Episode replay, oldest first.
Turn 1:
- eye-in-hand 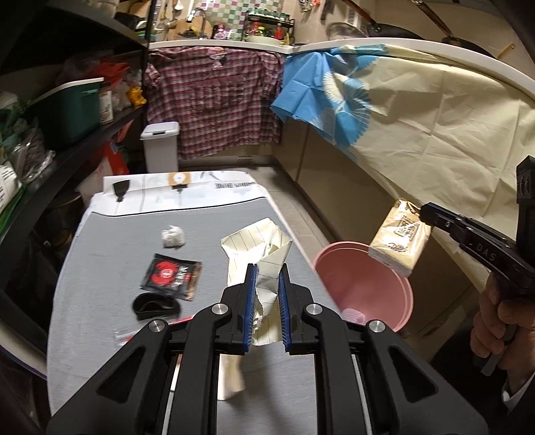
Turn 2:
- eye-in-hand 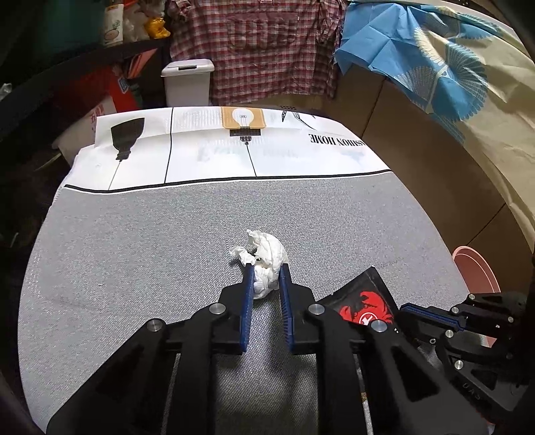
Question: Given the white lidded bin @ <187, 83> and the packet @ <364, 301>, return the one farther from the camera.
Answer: The white lidded bin is more distant.

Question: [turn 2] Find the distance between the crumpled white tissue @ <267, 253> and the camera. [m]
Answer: That's 0.130 m.

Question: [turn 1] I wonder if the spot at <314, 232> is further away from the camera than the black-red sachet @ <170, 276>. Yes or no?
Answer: Yes

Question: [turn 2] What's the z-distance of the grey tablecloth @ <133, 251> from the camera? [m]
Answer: Approximately 0.137 m.

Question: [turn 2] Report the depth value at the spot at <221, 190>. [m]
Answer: 0.196 m.

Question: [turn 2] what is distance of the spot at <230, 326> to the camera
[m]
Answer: About 0.072 m from the camera.

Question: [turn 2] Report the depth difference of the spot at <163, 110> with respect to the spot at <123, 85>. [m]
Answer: My estimate is -0.180 m.

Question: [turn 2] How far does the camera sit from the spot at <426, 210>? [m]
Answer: Approximately 0.502 m.

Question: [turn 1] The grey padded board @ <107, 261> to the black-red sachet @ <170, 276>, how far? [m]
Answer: It's about 0.134 m.

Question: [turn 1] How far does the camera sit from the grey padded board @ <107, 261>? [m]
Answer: 0.279 m.

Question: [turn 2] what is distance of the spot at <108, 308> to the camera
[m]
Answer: Roughly 0.103 m.

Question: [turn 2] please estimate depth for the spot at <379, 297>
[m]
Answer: 0.141 m, roughly.

